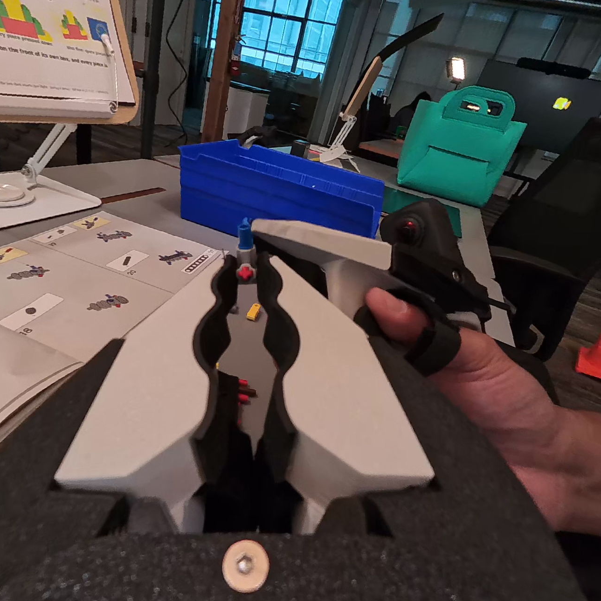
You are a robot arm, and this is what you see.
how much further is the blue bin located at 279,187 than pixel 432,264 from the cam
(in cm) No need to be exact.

That's about 31 centimeters.

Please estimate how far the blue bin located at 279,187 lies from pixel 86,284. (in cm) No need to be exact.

Roughly 27 centimeters.

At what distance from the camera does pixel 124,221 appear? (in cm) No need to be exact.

That's 49 centimeters.

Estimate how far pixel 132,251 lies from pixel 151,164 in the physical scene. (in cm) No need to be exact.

That's roughly 46 centimeters.

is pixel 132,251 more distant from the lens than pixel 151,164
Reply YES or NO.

NO

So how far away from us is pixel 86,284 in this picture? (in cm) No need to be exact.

I'd estimate 34 centimeters.

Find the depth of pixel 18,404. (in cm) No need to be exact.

I'd estimate 19 centimeters.

